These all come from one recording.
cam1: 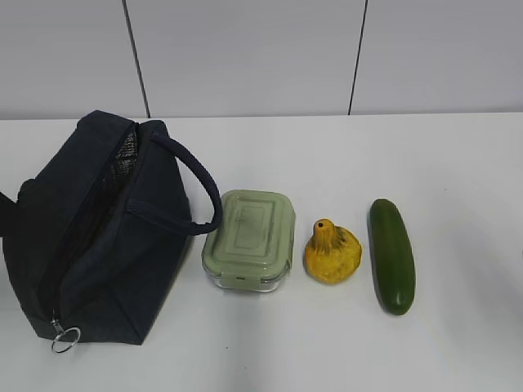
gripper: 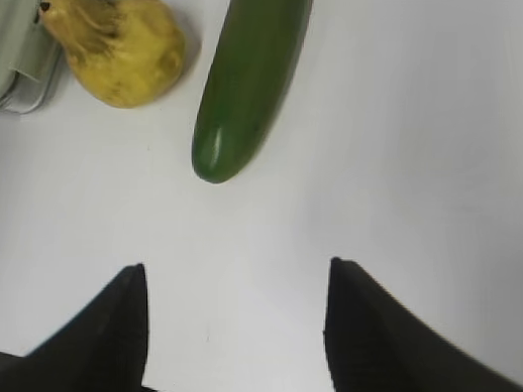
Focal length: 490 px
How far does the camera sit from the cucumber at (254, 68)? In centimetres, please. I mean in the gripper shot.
29.2 centimeters
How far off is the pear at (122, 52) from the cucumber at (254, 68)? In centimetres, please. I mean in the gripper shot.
7.7 centimeters
